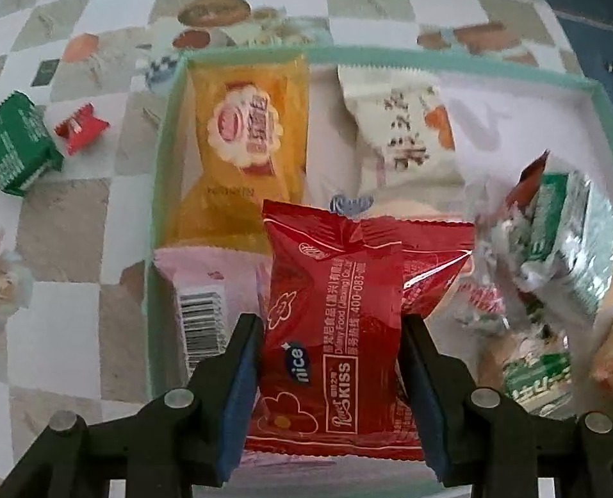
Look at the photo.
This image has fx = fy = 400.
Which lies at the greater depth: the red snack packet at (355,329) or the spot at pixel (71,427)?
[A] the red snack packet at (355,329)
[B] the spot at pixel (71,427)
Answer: A
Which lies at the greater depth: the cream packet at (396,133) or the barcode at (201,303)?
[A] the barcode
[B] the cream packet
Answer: B
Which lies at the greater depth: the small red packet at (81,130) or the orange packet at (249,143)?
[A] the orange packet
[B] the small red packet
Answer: B
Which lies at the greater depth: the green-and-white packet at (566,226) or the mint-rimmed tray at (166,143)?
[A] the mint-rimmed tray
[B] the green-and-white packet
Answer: A
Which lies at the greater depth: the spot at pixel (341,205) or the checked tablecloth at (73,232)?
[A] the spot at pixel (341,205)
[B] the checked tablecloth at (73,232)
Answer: B
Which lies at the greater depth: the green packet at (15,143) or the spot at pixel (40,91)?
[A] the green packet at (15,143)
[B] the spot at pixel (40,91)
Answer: B
